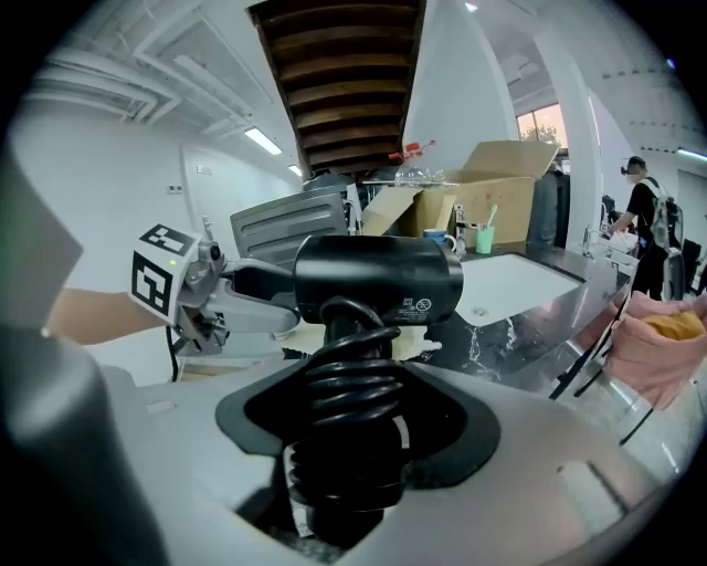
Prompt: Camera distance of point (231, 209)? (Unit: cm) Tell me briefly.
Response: From where the picture was taken, point (231, 209) is about 206.7 cm away.

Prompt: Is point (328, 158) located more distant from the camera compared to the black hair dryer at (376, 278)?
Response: yes

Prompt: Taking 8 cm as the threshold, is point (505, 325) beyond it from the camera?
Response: yes

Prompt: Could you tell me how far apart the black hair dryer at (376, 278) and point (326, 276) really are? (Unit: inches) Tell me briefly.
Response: A string stretched from the black hair dryer at (376, 278) to point (326, 276) would measure 1.3 in.

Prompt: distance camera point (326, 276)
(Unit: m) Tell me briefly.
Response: From the viewpoint of this photo, point (326, 276) is 0.110 m away.

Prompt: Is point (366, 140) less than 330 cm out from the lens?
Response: yes

